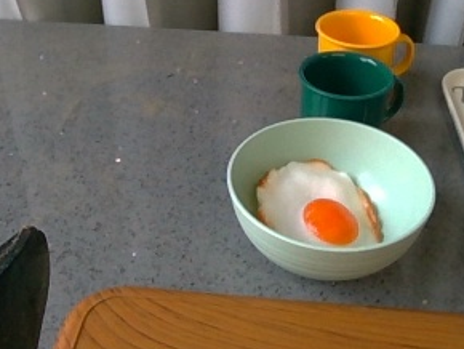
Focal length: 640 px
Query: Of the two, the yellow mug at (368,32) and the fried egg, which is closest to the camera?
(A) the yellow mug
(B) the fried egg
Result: B
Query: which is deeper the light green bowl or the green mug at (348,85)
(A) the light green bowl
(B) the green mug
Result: B
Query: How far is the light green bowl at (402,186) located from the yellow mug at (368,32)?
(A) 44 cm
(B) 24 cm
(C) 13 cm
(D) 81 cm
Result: B
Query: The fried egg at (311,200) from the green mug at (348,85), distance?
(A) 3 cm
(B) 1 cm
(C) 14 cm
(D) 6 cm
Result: C
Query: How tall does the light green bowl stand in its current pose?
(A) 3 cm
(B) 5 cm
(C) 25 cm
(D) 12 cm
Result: B
